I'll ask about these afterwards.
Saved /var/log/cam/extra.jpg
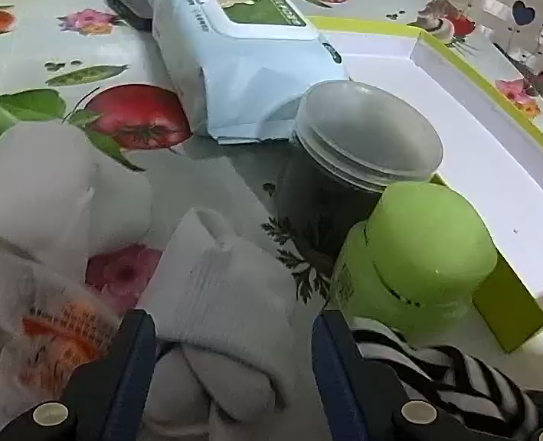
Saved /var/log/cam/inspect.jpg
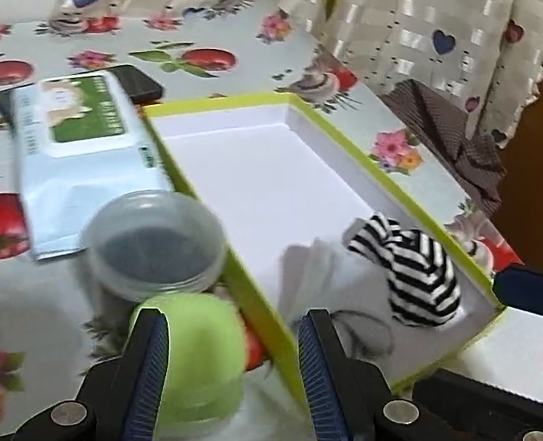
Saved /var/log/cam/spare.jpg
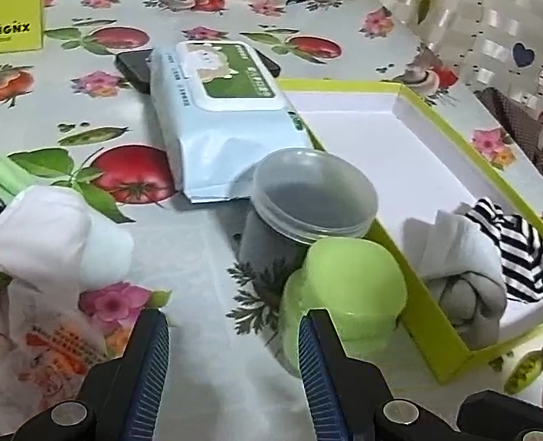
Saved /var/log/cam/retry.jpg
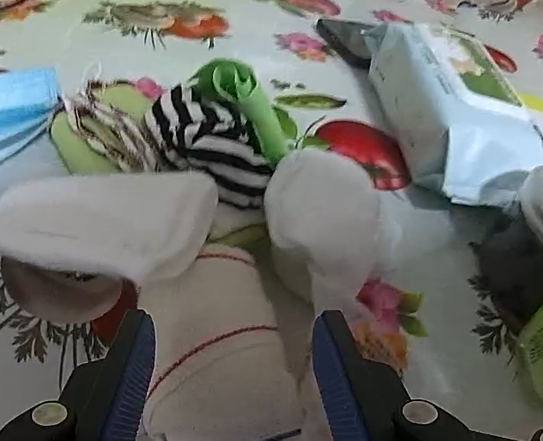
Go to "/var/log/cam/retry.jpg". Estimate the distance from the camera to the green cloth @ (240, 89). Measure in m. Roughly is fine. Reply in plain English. From the lens, the green cloth @ (240, 89) is about 0.18 m away.
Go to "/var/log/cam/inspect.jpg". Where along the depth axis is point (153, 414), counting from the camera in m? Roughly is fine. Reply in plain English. As far as I can tell, point (153, 414) is 0.10 m from the camera.
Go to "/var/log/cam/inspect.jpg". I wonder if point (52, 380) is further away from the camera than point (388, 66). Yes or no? no
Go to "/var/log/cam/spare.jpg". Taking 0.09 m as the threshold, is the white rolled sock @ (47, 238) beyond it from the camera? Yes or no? yes
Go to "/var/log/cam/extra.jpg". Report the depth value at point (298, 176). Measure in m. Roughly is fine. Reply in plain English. The depth of point (298, 176) is 0.21 m.
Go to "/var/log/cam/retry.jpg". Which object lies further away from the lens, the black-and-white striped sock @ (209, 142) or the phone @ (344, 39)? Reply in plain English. Out of the black-and-white striped sock @ (209, 142) and the phone @ (344, 39), the one further from the camera is the phone.
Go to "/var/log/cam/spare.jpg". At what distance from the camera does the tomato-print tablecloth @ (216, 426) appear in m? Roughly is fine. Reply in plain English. The depth of the tomato-print tablecloth @ (216, 426) is 0.20 m.
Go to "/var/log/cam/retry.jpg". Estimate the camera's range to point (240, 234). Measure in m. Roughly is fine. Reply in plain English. Point (240, 234) lies at roughly 0.19 m from the camera.
